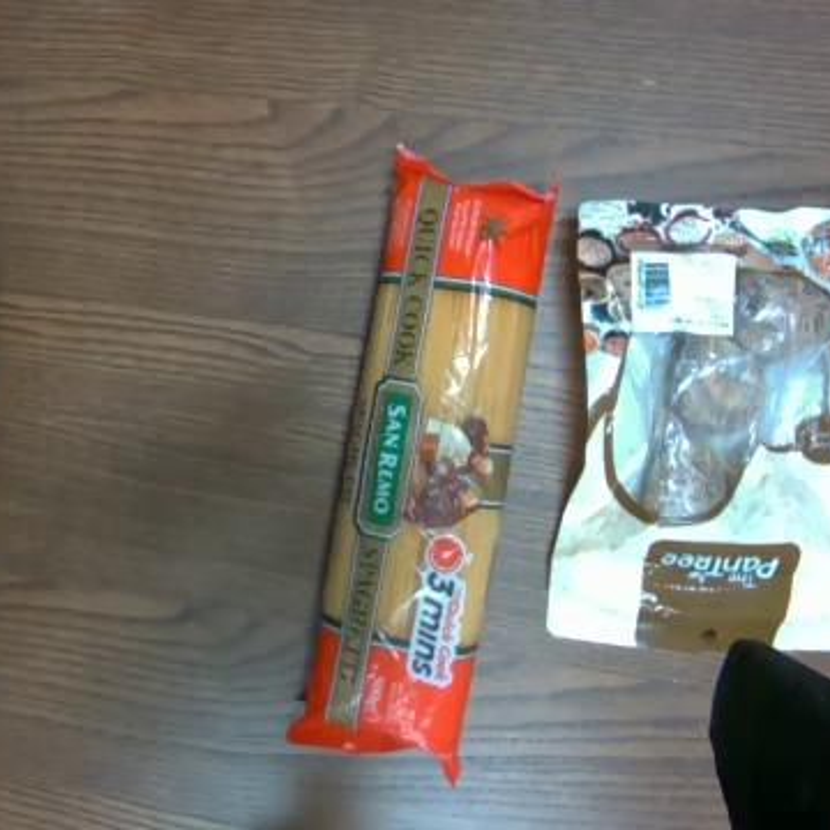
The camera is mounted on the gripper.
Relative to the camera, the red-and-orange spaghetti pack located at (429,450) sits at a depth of 36.8 centimeters.
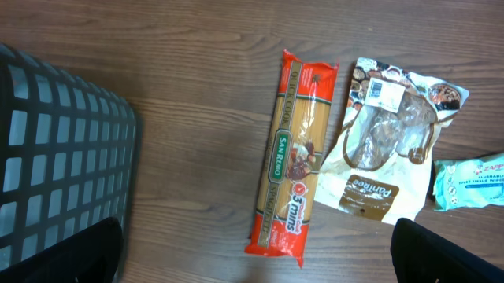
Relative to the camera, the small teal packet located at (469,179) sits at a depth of 35.5 centimeters.
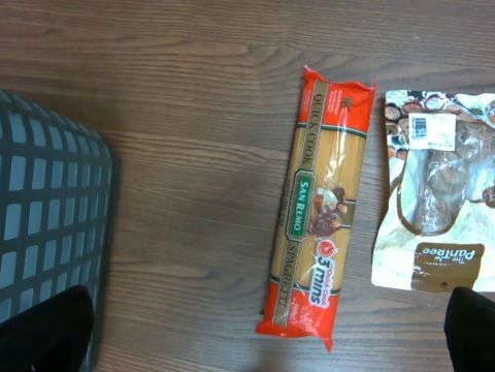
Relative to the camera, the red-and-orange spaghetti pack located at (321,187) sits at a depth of 36.8 centimeters.
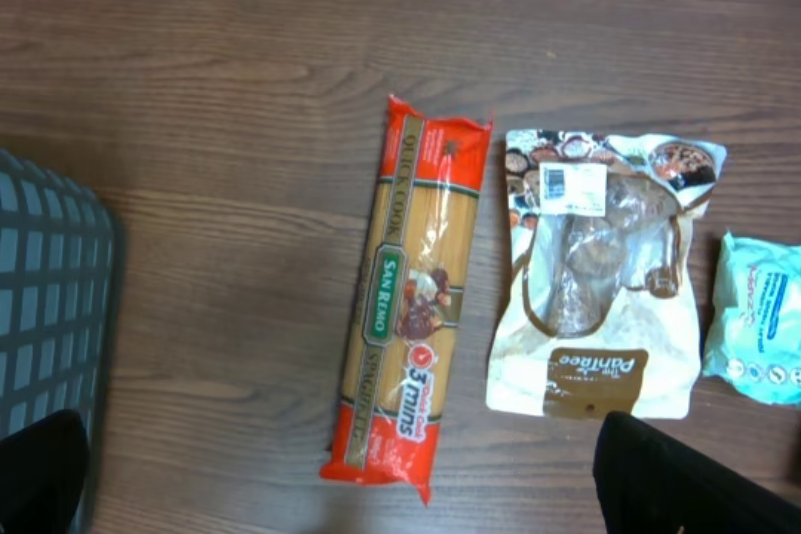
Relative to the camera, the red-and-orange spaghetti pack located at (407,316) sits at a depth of 37.0 centimeters.
